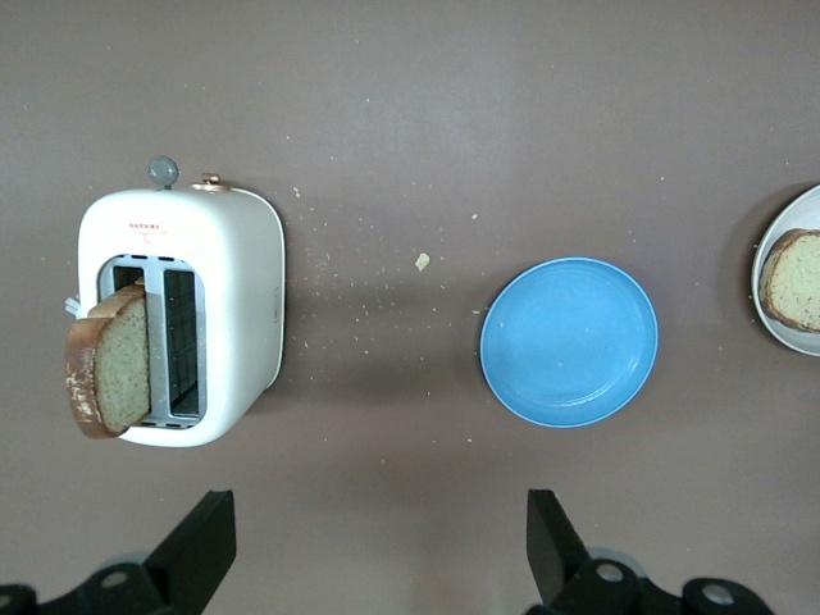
To grab the blue plate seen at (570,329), do I steer left or right?

right

Question for the scene: gripper goes 16 centimetres ahead in its facing direction — is the blue plate still beyond it?

yes

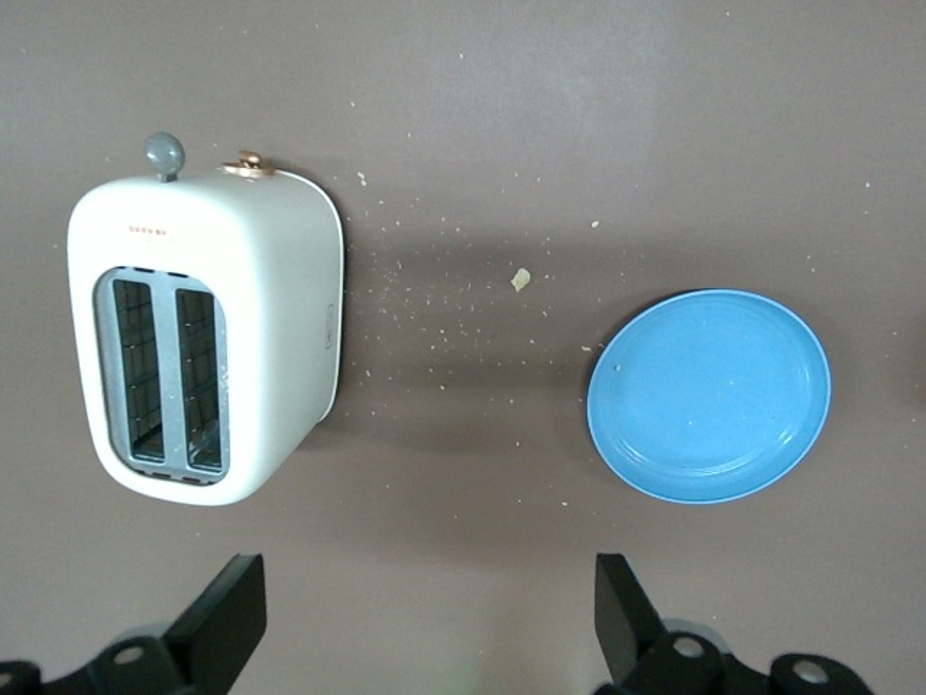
To grab the blue plate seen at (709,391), do I steer left or right?

right

Question for the scene: gripper goes 70 centimetres ahead in its facing direction — is the blue plate still beyond it?

no

